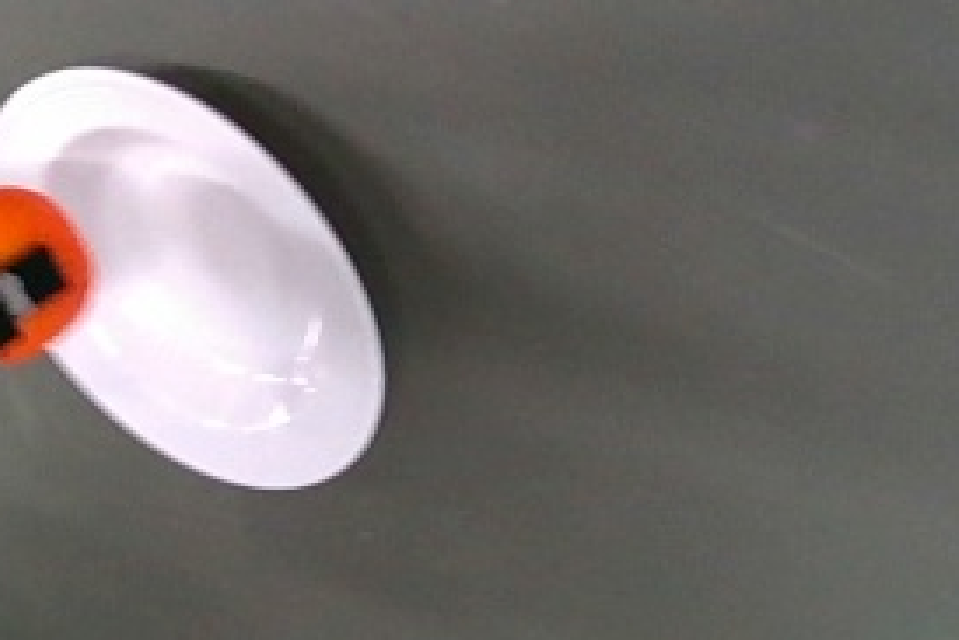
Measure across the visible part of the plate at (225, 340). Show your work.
Actual span ≈ 21.8 cm
Opposite edges: (8, 104), (360, 455)
Span in the image = √((360 - 8)² + (455 - 104)²) = 497 px
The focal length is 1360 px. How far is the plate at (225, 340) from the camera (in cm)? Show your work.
Depth = focal length · actual span / span in the image = 1360 · 21.8 / 497 = 59.7 cm
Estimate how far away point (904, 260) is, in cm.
43.6
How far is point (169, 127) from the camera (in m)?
0.547
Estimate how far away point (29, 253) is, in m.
0.582
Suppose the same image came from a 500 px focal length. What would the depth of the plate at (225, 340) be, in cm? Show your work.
Depth = focal length · actual span / span in the image = 500 · 21.8 / 497 = 21.9 cm
